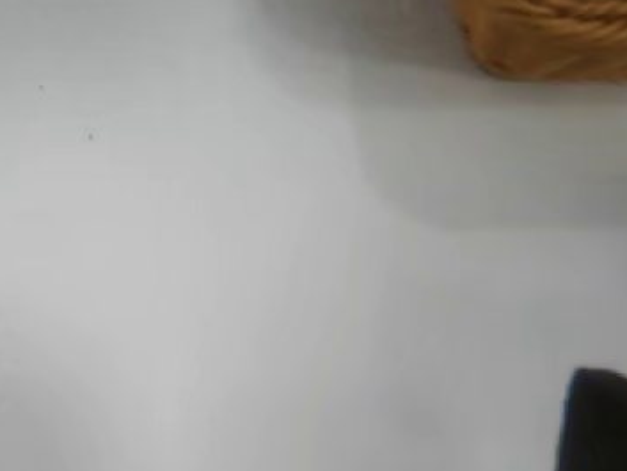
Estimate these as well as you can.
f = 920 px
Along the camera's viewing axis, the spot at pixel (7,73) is 375 mm out.
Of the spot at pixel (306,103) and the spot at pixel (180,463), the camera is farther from the spot at pixel (306,103).
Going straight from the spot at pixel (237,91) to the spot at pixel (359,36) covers 63 mm.
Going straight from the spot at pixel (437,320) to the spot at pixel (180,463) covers 117 mm.
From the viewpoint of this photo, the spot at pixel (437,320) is 373 mm away.
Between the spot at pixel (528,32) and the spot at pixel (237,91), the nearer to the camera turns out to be the spot at pixel (528,32).
